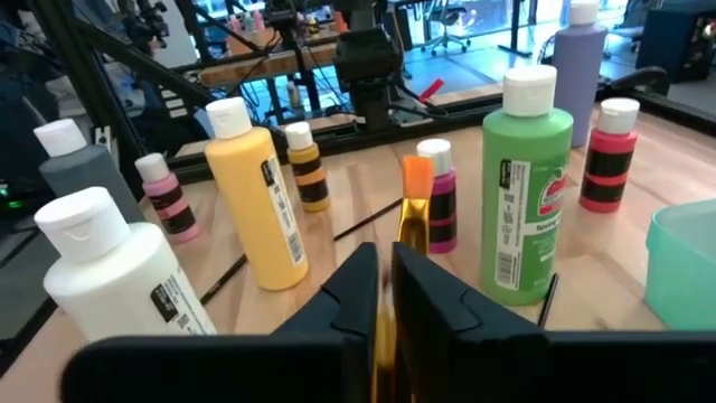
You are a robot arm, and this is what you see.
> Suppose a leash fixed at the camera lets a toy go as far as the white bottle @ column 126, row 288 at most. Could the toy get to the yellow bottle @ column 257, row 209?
No.
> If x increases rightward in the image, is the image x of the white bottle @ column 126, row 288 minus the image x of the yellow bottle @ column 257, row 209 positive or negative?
Negative.
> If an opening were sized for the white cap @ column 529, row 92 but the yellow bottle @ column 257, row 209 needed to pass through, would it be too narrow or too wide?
Too narrow.
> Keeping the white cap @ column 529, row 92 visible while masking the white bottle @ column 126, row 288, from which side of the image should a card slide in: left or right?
Left.
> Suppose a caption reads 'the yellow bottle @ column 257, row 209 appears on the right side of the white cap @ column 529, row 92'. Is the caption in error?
Yes.
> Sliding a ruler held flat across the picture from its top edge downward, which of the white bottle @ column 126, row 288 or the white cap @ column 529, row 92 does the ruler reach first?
The white cap.
